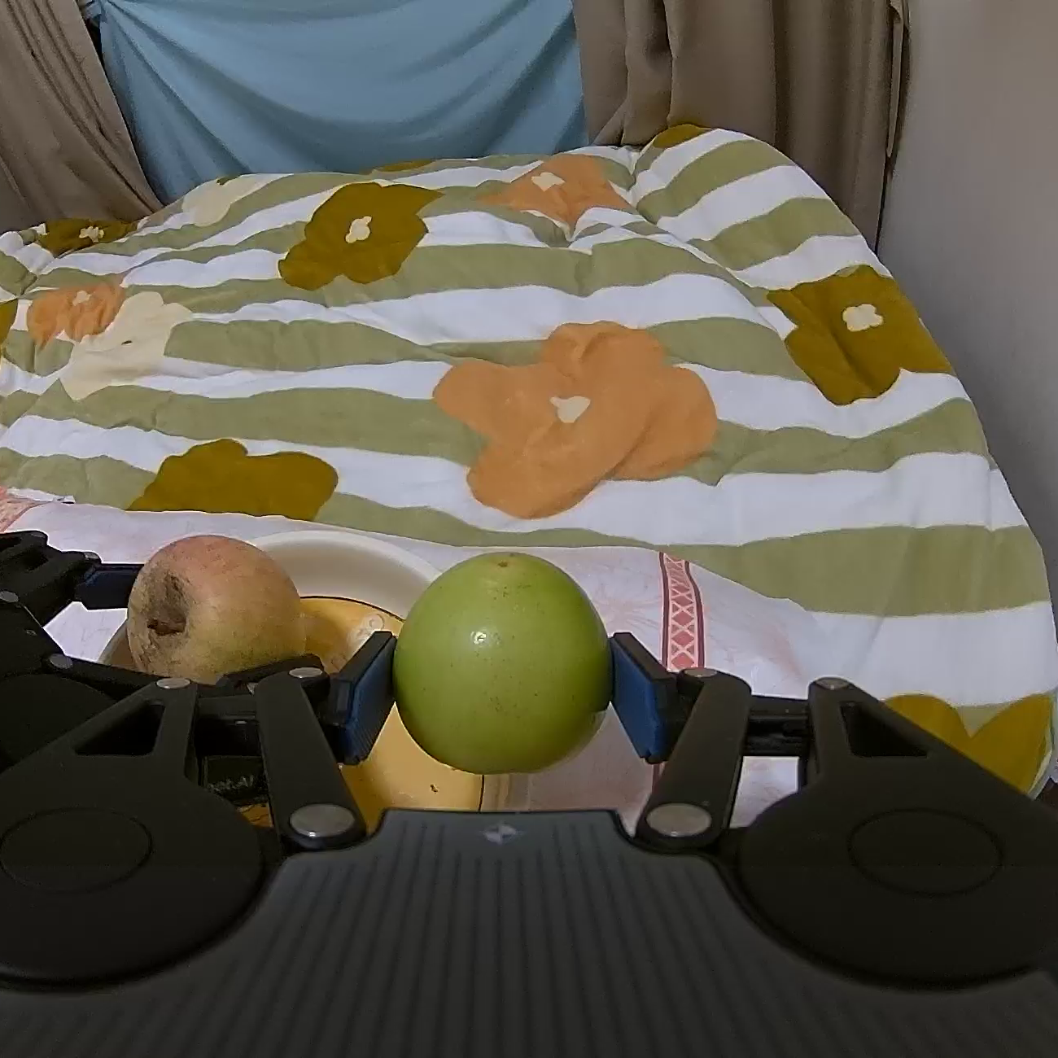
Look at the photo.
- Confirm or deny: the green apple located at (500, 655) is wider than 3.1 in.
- no
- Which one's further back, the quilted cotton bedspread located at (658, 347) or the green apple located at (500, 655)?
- the quilted cotton bedspread
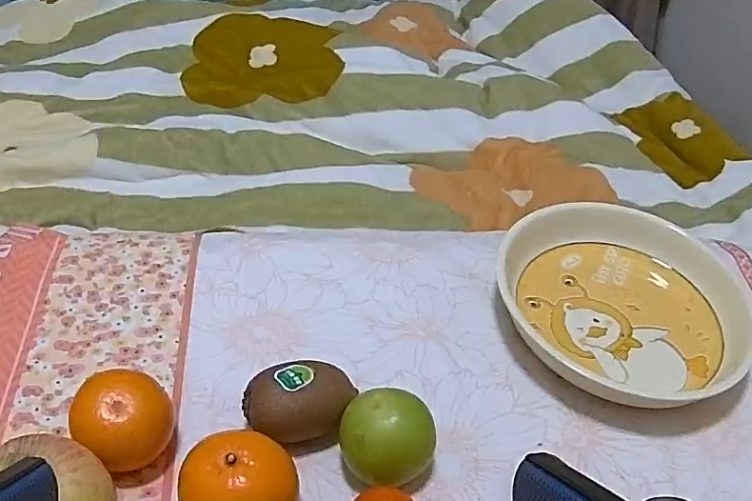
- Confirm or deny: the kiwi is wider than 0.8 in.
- yes
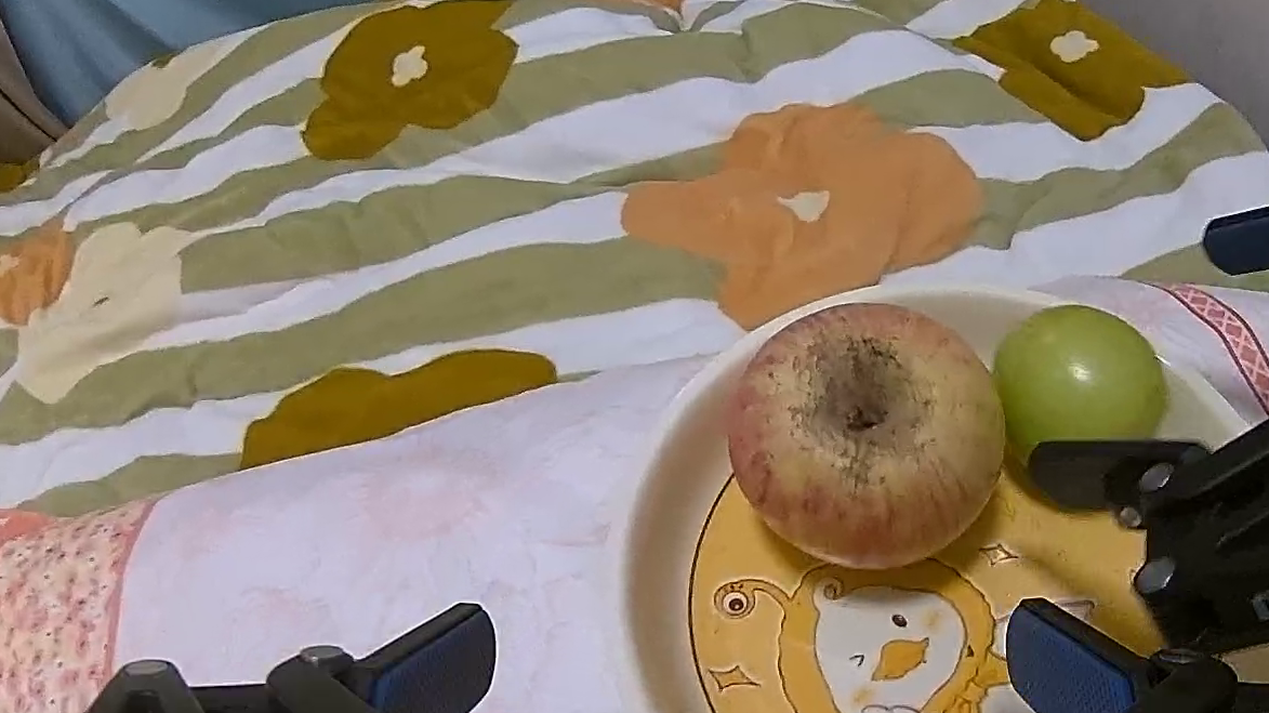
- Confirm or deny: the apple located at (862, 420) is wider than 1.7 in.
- yes
